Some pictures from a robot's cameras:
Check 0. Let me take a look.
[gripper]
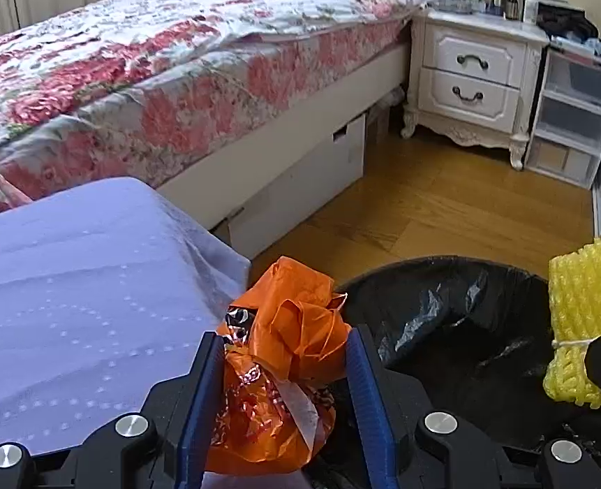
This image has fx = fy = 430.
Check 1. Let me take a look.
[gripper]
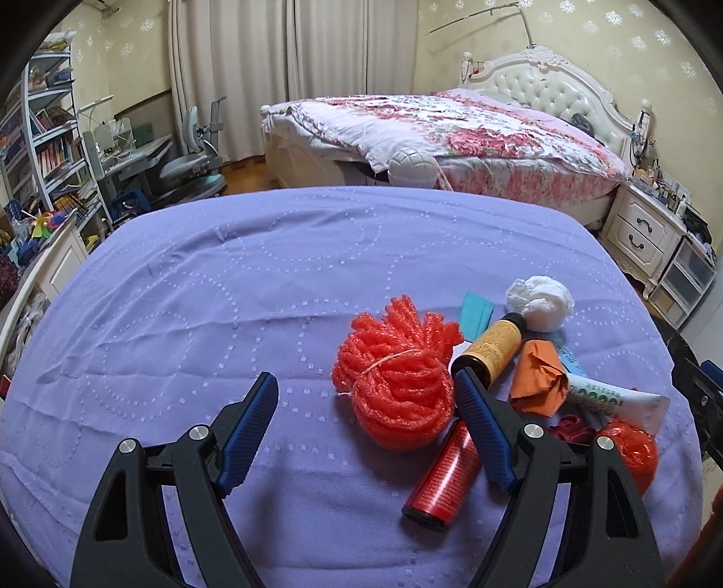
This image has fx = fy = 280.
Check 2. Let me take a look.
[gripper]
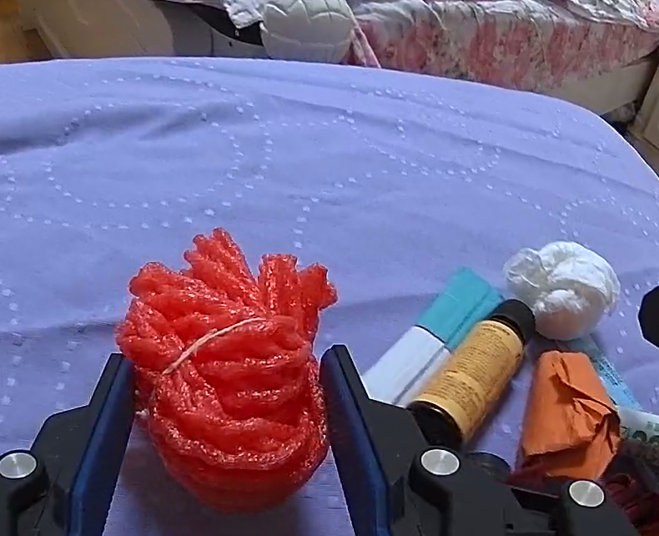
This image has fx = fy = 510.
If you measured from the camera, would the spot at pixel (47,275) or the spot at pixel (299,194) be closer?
spot at pixel (47,275)
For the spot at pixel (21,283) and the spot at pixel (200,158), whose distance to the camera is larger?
spot at pixel (200,158)
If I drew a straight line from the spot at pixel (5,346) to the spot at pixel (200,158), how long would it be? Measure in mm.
135
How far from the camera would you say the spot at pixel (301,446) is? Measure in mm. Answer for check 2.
103
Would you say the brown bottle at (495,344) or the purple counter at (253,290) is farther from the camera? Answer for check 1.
purple counter
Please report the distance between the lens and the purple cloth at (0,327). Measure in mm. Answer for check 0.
199
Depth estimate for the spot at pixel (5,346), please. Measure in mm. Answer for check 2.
153
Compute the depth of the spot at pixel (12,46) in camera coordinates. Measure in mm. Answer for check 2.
1580
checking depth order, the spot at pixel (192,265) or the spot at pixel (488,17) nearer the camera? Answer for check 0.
spot at pixel (192,265)
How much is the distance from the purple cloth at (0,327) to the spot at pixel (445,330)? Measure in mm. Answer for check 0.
323
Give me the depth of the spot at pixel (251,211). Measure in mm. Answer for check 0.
1084
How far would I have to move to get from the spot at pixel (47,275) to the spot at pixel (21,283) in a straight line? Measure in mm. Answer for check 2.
11
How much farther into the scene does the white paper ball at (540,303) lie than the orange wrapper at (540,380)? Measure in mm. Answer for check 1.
36
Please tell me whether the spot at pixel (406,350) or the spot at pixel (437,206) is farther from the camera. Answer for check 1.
spot at pixel (437,206)
